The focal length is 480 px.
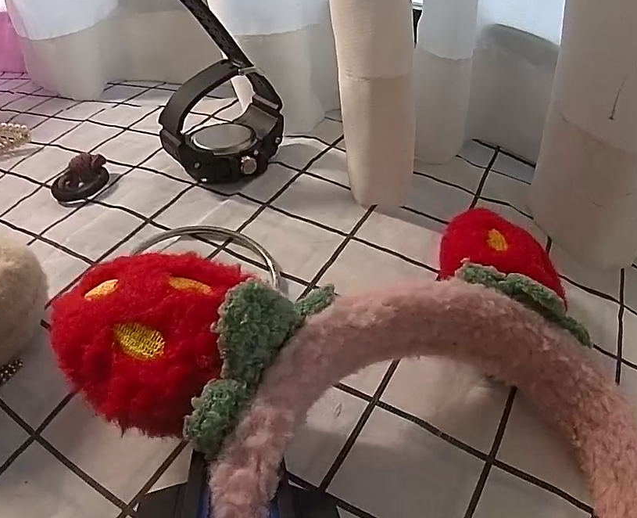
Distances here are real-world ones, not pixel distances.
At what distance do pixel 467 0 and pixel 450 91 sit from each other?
0.183 ft

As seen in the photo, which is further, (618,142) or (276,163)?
(276,163)

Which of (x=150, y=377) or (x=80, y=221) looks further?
(x=80, y=221)

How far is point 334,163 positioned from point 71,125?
20.9cm

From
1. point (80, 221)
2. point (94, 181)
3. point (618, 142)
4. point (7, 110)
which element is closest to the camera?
point (618, 142)

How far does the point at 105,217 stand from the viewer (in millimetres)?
235

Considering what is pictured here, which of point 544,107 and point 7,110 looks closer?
point 544,107

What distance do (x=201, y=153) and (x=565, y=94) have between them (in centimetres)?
18.9

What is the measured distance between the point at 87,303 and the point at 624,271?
10.21 inches

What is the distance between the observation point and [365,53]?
0.202m

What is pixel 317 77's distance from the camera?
310 mm

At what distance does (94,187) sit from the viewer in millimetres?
251

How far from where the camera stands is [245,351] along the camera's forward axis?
4.07 inches

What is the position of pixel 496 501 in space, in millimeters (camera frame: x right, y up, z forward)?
(62, -75, 136)

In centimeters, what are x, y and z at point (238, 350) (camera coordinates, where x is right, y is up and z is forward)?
(-1.7, -2.0, 10.3)

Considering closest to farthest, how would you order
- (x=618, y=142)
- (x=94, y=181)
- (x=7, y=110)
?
(x=618, y=142) < (x=94, y=181) < (x=7, y=110)

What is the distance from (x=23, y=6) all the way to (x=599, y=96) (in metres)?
0.416

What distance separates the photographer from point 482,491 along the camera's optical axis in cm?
13.9

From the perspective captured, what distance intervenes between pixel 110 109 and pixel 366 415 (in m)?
0.316

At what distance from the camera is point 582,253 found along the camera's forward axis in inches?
9.05

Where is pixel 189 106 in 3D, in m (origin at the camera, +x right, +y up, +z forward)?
(-0.063, 0.080, 0.233)

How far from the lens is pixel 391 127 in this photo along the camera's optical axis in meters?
0.221

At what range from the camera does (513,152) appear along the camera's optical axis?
1.045 ft
